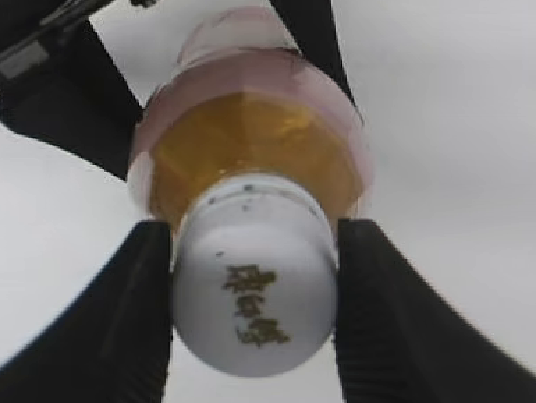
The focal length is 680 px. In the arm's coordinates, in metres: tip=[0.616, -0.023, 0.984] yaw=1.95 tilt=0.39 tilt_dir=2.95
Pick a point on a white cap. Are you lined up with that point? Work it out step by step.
White cap: at (254, 292)
Where the gripper would land: (257, 270)
Gap right in the image ≈ -0.003 m
Gap up in the image ≈ 0.000 m
Image right, in the arm's axes = (cos(yaw), sin(yaw)) = (cos(1.95), sin(1.95)) = (-0.370, 0.929)
Image up, in the arm's axes = (-sin(yaw), cos(yaw)) = (-0.929, -0.370)
Move = gap right * image right + gap up * image up = -0.003 * (-0.370, 0.929) + 0.000 * (-0.929, -0.370) = (0.001, -0.003) m
Target = tip + move = (0.616, -0.023) + (0.001, -0.003) = (0.617, -0.026) m
Length of the move = sqrt(0.001^2 + (-0.003)^2) = 0.003 m
Lined up (within 0.02 m)? 0.003 < 0.02, so yes
